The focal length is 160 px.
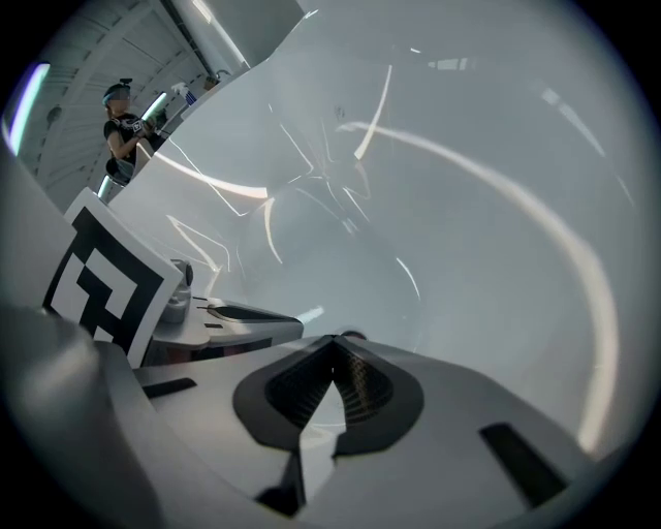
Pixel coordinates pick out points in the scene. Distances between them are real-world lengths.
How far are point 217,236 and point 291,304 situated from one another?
1.482ft

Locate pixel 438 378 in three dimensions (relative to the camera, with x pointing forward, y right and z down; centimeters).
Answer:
(4.8, 4.3, 4.8)

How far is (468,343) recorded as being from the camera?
13.2cm

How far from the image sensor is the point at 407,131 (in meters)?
0.15

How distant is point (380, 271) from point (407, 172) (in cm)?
16.2

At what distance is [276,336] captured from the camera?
0.381 feet

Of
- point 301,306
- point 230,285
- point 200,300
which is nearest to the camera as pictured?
point 200,300

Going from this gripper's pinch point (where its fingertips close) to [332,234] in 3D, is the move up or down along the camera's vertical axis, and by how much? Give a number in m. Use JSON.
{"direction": "up", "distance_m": 0.119}

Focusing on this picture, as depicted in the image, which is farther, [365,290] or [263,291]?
[263,291]

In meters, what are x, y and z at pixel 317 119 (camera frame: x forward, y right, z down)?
(0.319, -0.039, -0.368)

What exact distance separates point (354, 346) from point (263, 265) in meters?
0.41

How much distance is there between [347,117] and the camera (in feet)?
0.75

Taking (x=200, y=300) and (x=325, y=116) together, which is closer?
(x=200, y=300)

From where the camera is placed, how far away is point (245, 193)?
61.0 centimetres

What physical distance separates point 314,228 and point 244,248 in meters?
0.28

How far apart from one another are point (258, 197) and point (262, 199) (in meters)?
0.03

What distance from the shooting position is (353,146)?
263 millimetres

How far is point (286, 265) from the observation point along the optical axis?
0.40 m

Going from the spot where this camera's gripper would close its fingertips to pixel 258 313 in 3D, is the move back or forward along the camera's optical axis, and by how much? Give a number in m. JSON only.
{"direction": "forward", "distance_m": 0.026}

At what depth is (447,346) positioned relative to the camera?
0.16 m

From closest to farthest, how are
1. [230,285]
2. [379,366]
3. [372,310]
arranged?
[379,366], [372,310], [230,285]

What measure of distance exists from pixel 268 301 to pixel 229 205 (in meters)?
0.50

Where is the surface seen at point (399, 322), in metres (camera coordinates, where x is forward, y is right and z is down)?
(0.223, 0.103, 0.095)

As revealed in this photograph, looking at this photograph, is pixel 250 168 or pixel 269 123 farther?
pixel 250 168

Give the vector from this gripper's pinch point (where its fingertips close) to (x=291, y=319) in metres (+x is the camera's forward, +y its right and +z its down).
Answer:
(0.037, -0.033, 0.004)

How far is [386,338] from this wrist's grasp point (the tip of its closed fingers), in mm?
167

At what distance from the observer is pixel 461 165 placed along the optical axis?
112mm
